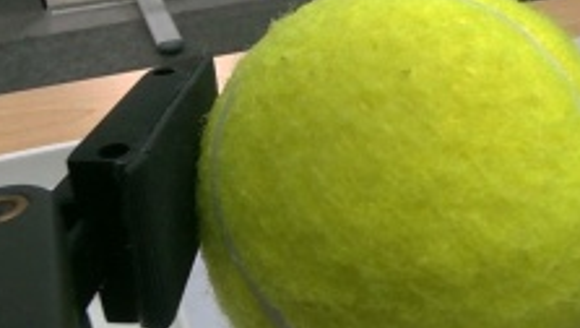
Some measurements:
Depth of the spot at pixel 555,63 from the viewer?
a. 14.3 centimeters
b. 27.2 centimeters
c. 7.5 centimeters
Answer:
c
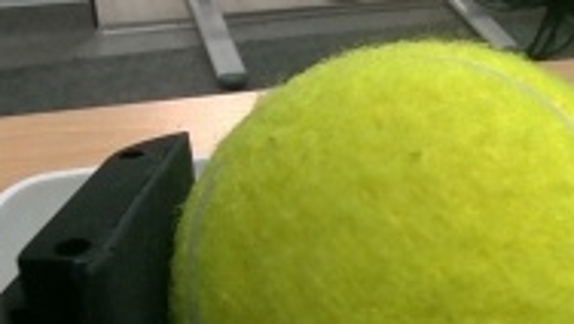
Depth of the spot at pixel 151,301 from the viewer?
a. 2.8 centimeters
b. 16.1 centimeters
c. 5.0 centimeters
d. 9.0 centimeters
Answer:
d
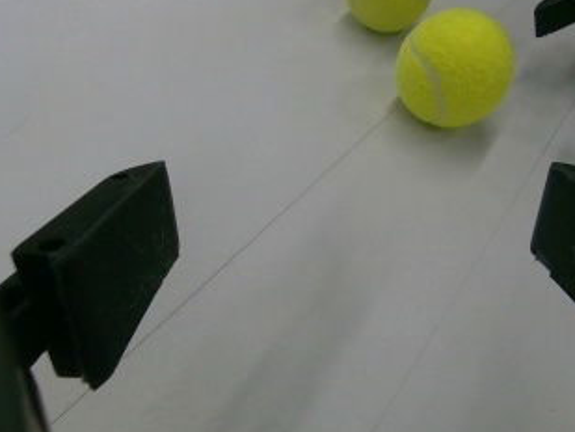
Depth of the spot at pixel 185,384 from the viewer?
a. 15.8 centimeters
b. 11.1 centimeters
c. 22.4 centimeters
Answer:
a
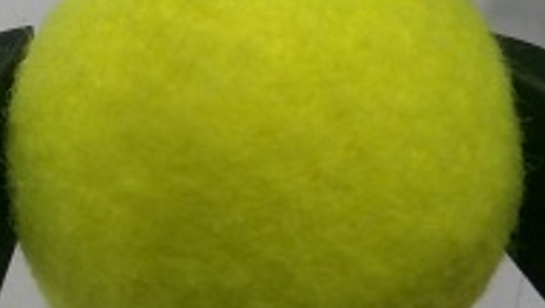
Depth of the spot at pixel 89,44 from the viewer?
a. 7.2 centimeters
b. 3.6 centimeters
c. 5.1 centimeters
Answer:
a
